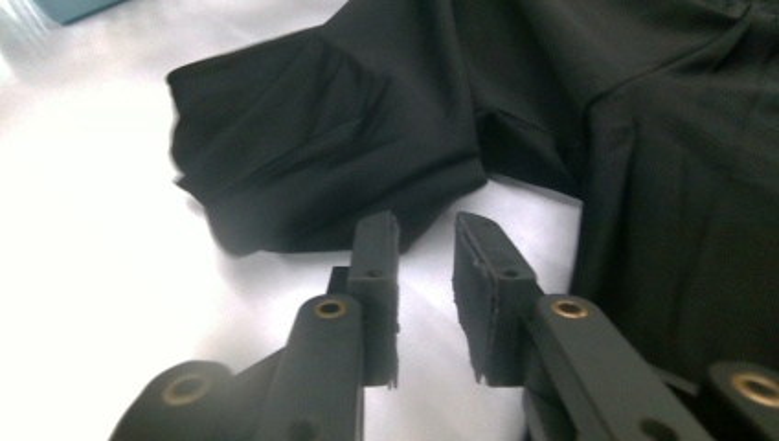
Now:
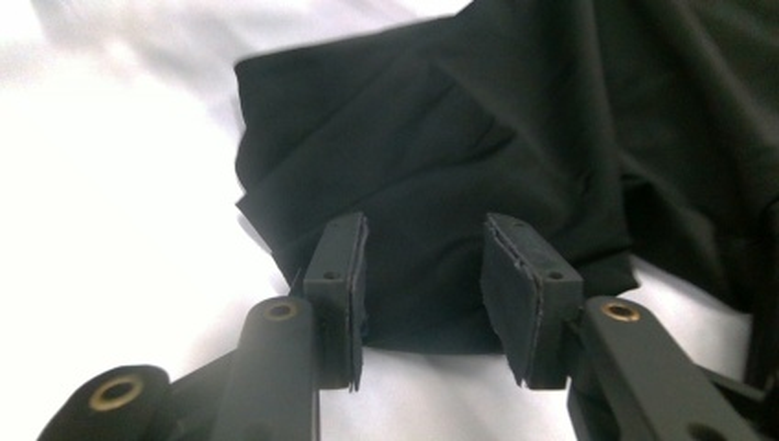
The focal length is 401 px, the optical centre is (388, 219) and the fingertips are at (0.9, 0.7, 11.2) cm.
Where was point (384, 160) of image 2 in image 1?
[302, 134]
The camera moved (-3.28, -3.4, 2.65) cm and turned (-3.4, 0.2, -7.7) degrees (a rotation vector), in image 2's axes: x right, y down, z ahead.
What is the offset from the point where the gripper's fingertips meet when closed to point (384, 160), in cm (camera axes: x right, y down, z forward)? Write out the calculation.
In image 1: (302, 134)
Lens distortion: small
With the camera's turn undone = (302, 134) rotated by (3.4, -0.2, 7.7) degrees = (313, 98)
Disparity in x = 313 - 384 = -71 px
Pixels from centre = 313 - 388 = -75 px
Depth = (focal length × move right - pixels from centre × move ahead) / disparity = (401 × (-3.28) - (-75) × 2.65) / (-71) = (-1315.28 - (-198.75)) / (-71) = -1116.53 / (-71) = 15.7 cm
Right of the camera = (x - centre x) × depth / focal length = (384 - 388) × 15.7 / 401 = -0.2 cm
Down from the camera = (y - centre y) × depth / focal length = (160 - 219) × 15.7 / 401 = -2.3 cm
Offset = (right, down, depth) - fingertips = (-0.2, -2.3, 15.7) - (0.9, 0.7, 11.2) = (-1.1, -3.0, 4.5) cm
Between the fingers? no
